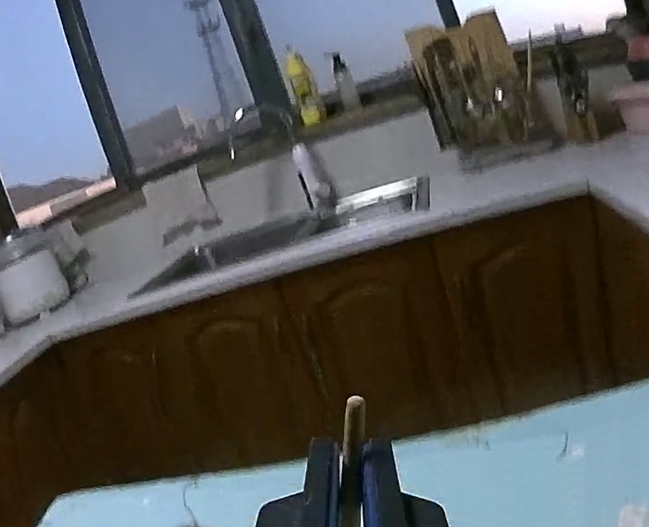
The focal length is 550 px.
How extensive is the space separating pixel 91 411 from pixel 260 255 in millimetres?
703

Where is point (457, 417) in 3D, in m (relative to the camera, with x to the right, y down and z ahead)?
(0.324, 0.373, 1.262)

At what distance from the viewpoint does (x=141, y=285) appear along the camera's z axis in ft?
5.116

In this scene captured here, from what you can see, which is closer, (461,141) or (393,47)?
(461,141)

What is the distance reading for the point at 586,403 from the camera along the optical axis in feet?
1.472

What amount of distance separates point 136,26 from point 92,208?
714mm

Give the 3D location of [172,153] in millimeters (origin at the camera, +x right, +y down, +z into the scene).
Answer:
(-567, -418, 1965)

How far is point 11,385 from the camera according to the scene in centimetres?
122.9

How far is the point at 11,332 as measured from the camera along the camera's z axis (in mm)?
1634

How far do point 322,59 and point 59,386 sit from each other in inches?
52.36

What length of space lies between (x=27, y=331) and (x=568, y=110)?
1.759m

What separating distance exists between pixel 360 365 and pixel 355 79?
3.279ft

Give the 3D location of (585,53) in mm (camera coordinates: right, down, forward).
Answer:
(769, -645, 1413)

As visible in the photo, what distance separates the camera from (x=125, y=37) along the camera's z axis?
187.9 centimetres

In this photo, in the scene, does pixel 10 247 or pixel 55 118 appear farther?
pixel 55 118

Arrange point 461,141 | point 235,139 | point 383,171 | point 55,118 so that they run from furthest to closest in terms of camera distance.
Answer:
point 55,118 → point 235,139 → point 383,171 → point 461,141

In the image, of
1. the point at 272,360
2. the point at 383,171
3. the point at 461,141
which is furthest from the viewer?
the point at 383,171

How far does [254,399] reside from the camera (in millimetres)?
1345

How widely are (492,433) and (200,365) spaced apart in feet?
3.294

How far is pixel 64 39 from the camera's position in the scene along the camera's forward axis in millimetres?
1900

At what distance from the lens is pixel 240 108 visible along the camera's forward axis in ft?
6.143

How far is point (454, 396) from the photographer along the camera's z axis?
1247 millimetres

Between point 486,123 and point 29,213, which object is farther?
point 29,213
